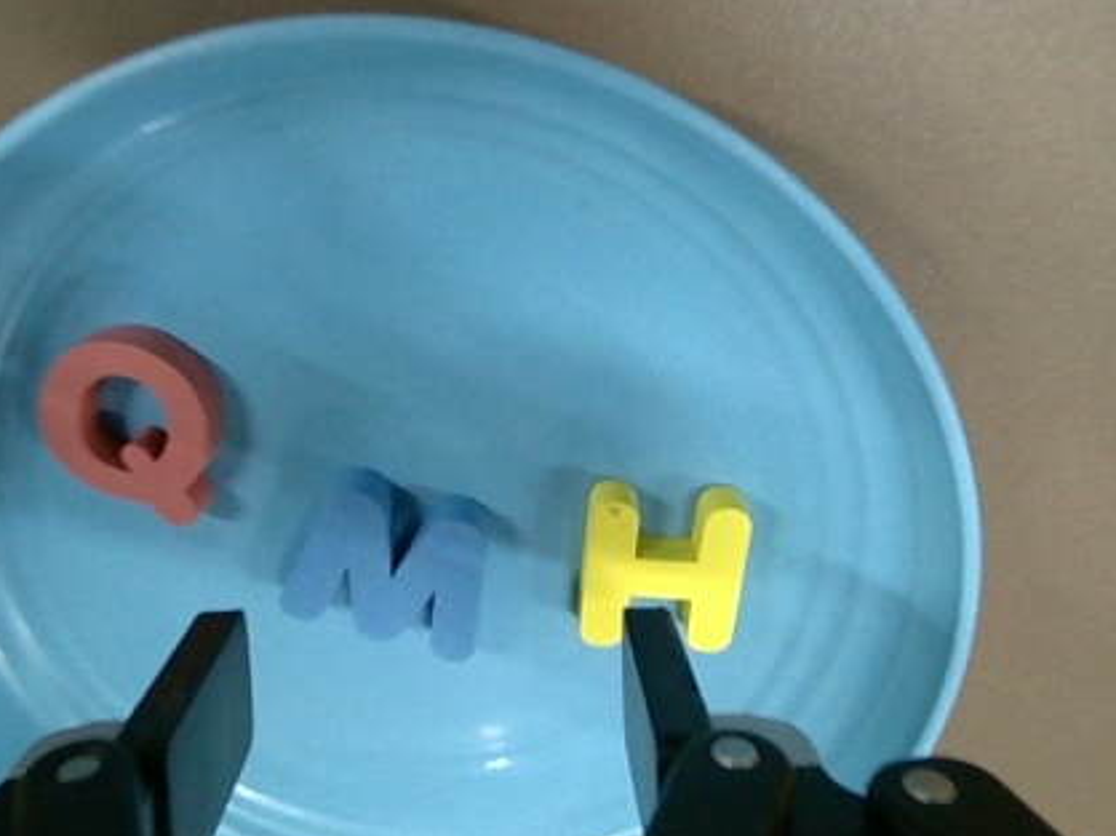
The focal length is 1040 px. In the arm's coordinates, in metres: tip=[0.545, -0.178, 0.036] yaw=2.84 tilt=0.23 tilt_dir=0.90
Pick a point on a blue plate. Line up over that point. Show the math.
Blue plate: at (444, 190)
Spot straight below the gripper: (453, 555)
Error right in the image ≈ -0.001 m
Error up in the image ≈ 0.067 m
Image right, in the arm's axes = (cos(yaw), sin(yaw)) = (cos(2.84), sin(2.84)) = (-0.955, 0.297)
Image up, in the arm's axes = (-sin(yaw), cos(yaw)) = (-0.297, -0.955)
Move = error right × image right + error up × image up = -0.001 × (-0.955, 0.297) + 0.067 × (-0.297, -0.955) = (-0.019, -0.064) m
Goal = tip + move = (0.545, -0.178) + (-0.019, -0.064) = (0.526, -0.242) m
Length of the move = √((-0.019)² + (-0.064)²) = 0.067 m
Lined up already (within 0.02 m)? 0.067 ≥ 0.02, so no
